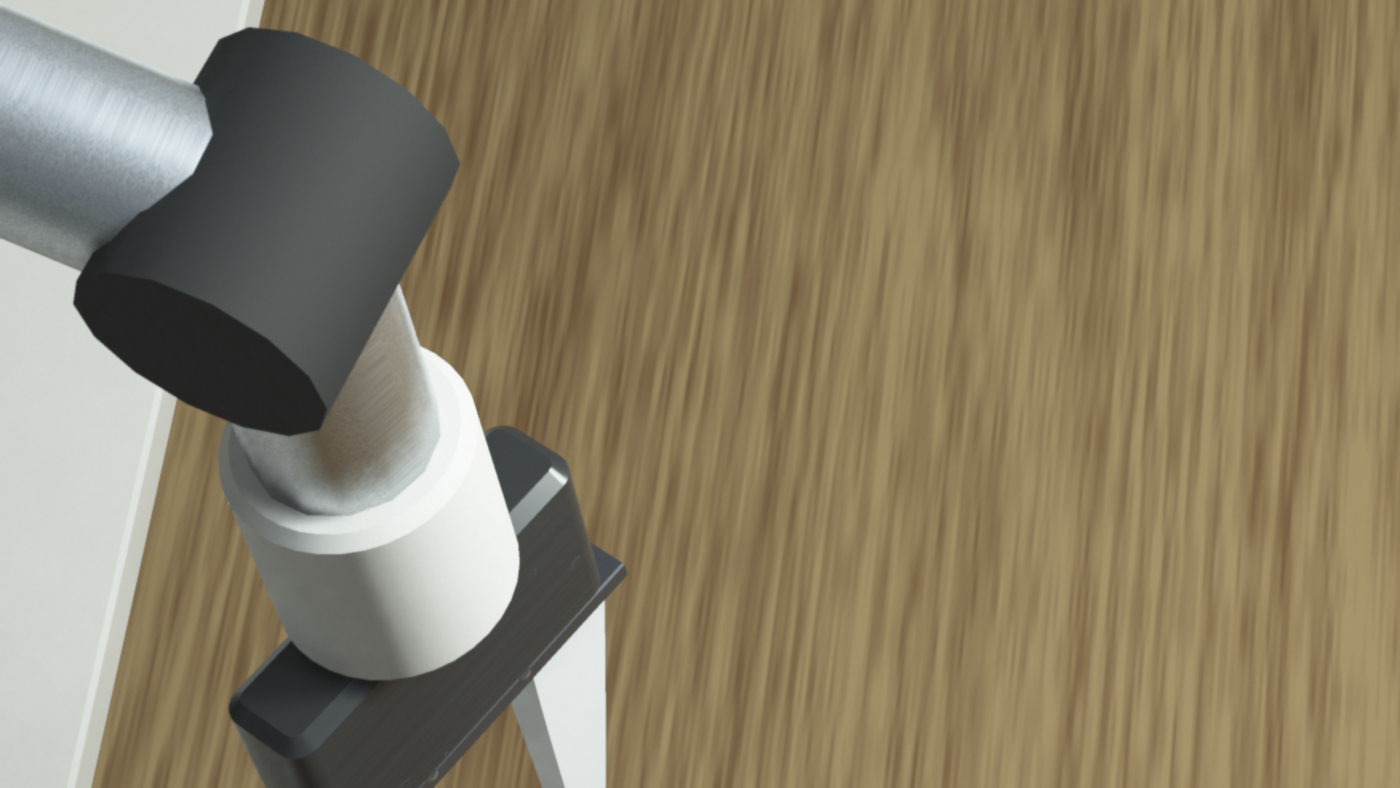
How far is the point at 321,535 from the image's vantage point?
2.264 ft

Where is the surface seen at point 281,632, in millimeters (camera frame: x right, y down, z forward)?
(-216, 123, 1706)

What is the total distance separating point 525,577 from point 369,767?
0.057 meters

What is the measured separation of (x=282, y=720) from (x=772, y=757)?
0.967 meters

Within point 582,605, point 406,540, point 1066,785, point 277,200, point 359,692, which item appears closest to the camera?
point 277,200

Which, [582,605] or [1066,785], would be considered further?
[1066,785]

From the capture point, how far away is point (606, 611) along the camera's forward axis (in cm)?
171.7

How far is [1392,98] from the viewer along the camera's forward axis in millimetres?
1866

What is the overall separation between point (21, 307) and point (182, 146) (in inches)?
19.88

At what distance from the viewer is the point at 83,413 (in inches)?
43.22

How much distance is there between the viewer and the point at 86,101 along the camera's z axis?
624 mm

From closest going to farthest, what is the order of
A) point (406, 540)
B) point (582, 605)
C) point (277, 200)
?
point (277, 200), point (406, 540), point (582, 605)

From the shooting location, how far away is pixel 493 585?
72.9 cm

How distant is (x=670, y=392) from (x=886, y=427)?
11.7 cm

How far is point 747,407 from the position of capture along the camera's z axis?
69.69 inches

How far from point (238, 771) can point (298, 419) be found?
1059mm

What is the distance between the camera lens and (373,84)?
0.635 m

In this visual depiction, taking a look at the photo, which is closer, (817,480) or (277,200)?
(277,200)

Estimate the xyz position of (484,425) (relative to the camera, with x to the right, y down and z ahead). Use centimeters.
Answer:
(-11.5, 1.7, 176.1)

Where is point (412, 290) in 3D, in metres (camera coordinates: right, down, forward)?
(-0.156, -0.056, 1.794)

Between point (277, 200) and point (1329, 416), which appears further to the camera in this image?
point (1329, 416)

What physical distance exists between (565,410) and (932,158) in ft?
0.840

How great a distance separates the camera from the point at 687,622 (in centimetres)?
171.6
